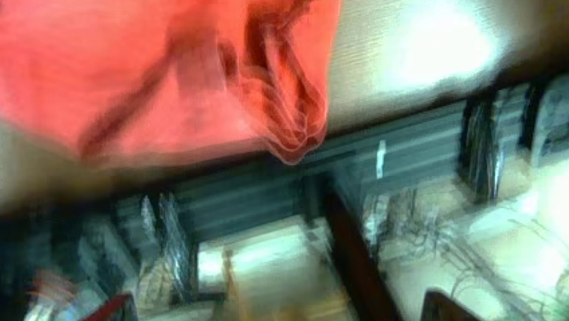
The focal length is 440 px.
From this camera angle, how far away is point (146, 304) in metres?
0.342

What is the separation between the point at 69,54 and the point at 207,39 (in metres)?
0.078

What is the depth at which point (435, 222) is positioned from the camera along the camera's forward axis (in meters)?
0.368

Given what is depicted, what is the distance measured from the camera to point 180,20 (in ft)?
0.807

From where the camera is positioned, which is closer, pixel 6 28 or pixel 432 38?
pixel 6 28

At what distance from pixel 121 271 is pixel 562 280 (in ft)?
1.484

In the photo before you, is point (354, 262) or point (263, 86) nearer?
point (354, 262)

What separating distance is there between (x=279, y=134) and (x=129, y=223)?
0.119 metres

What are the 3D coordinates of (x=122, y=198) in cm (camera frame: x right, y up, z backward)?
(-11.2, -2.6, -30.1)

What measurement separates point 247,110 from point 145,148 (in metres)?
0.072

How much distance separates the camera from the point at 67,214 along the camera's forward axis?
0.903 ft

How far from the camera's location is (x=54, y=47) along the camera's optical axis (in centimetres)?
24.1

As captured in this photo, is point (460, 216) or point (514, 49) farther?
point (460, 216)

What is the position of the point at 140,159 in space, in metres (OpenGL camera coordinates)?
(-0.097, 0.001, -0.293)

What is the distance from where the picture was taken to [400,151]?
1.022 ft

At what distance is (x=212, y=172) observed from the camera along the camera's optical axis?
30.8cm

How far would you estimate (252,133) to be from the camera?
0.971 feet

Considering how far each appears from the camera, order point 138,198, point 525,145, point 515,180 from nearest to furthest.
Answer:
point 138,198, point 525,145, point 515,180

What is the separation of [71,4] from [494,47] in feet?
0.865

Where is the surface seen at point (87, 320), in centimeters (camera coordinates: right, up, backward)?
(-3.6, -2.9, -7.8)

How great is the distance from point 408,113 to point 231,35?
0.454ft

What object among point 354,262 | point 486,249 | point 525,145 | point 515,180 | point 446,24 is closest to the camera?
point 354,262

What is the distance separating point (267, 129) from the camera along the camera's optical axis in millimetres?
296
